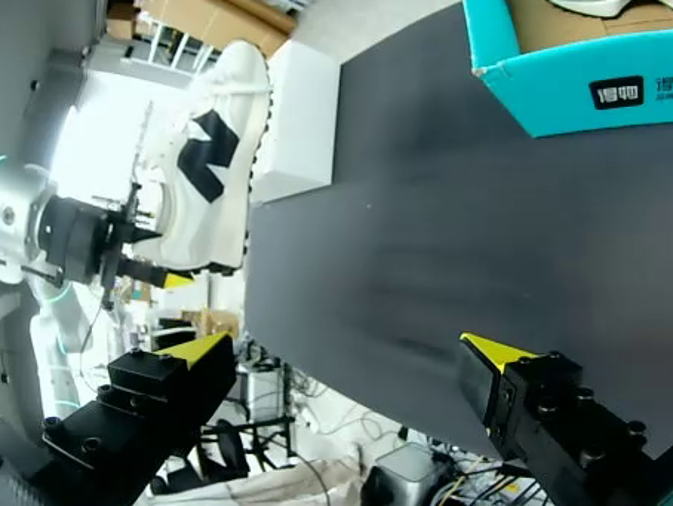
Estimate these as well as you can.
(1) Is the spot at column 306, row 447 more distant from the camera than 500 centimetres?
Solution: No.
